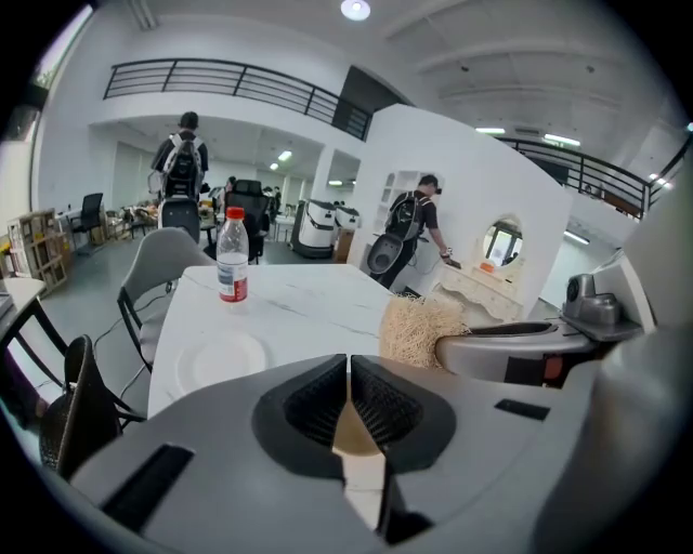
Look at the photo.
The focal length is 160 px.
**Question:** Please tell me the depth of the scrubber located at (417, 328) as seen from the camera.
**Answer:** 11.3 cm

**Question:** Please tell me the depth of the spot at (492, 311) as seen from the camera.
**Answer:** 125.6 cm

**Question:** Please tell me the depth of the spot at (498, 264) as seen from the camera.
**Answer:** 148.3 cm

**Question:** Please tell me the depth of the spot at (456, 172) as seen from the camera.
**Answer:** 179.4 cm

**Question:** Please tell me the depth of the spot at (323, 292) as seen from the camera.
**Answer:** 50.5 cm

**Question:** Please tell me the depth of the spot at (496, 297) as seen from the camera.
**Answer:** 123.9 cm

